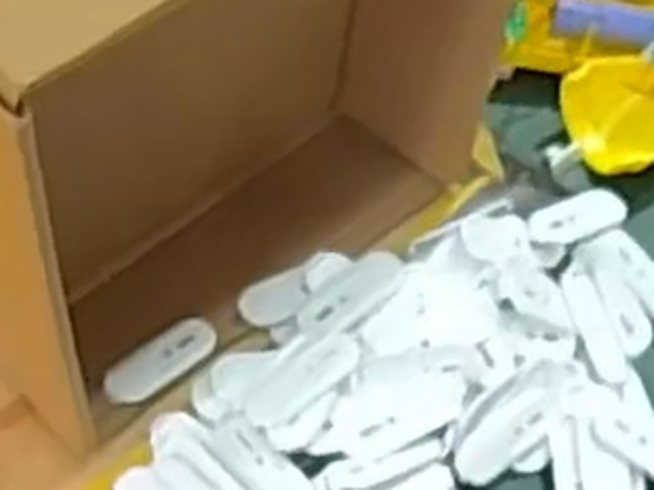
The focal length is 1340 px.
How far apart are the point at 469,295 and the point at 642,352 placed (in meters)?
0.07

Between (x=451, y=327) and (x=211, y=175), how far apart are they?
11.1cm

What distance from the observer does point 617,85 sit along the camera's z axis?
61.2 cm

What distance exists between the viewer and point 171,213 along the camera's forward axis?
0.53 metres

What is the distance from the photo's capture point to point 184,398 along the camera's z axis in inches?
19.83

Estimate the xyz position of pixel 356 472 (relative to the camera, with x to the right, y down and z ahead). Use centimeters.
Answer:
(1.0, 8.3, 49.6)

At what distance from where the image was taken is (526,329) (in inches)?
21.20

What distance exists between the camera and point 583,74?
61.4 cm

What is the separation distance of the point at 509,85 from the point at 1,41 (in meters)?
0.34

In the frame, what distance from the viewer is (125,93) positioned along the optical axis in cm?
48.9

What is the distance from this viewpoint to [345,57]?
576 mm

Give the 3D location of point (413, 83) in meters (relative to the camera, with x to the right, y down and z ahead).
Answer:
(0.033, -0.065, 0.551)

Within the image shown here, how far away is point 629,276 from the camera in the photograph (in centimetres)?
56.4

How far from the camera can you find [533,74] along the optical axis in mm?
629

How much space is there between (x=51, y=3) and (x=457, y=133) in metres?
0.23

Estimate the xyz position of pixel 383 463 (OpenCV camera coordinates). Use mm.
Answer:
(20, 81, 500)
